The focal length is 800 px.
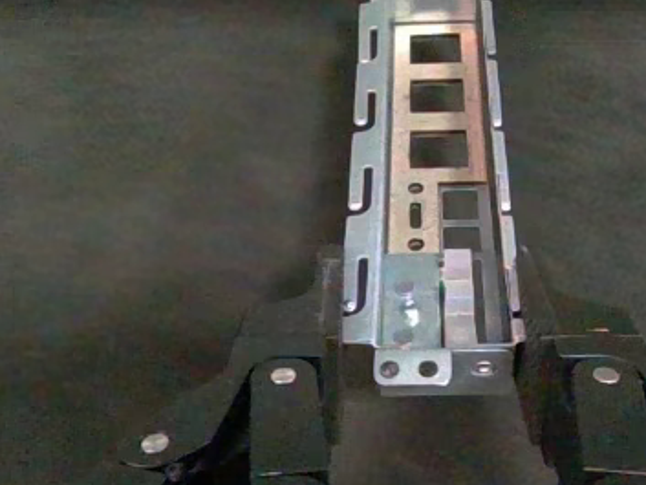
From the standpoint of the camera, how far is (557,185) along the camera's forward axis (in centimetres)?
26.5

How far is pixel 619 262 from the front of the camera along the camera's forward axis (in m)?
0.254

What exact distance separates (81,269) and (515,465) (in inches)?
4.91

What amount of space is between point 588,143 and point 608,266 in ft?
0.167

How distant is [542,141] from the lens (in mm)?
274

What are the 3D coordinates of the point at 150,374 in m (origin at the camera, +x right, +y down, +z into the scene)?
(-0.042, 0.033, 0.201)

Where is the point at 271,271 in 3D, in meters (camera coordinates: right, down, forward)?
(-0.014, 0.008, 0.222)

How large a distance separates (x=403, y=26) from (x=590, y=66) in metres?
0.099

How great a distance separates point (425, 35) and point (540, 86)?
0.232 ft

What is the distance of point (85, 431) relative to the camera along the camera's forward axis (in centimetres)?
19.1

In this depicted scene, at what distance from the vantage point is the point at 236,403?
0.394 feet

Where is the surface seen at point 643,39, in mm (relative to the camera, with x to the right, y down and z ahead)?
(130, -83, 317)

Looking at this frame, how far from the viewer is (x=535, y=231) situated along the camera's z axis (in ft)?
0.826

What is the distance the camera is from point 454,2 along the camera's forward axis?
0.795 feet

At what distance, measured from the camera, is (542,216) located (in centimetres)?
25.6

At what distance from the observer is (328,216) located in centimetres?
23.6
